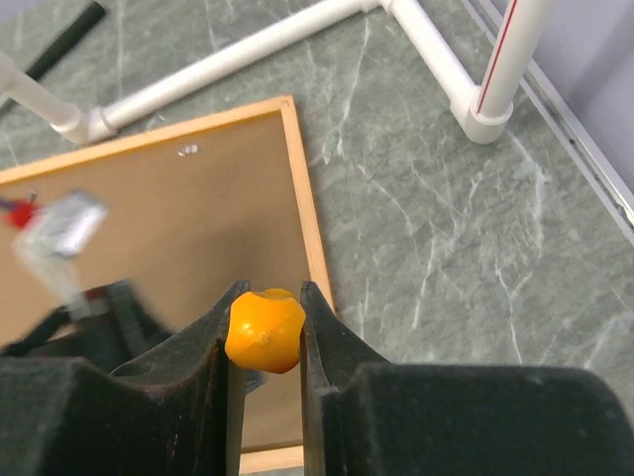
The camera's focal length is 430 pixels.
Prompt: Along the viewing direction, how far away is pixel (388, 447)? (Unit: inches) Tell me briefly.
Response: I'd estimate 1.2 inches.

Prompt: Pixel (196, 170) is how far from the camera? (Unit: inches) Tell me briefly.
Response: It's 17.3 inches away.

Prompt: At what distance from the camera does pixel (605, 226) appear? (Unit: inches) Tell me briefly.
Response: Close to 14.6 inches.

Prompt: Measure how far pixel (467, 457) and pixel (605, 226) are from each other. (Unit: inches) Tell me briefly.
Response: Roughly 16.3 inches in a straight line.

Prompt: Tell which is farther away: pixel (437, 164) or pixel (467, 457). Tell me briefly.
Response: Pixel (437, 164) lies farther out.

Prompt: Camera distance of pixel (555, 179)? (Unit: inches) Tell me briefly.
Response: It's about 15.3 inches away.

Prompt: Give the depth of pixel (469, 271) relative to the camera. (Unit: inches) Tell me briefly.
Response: Somewhere near 14.9 inches.

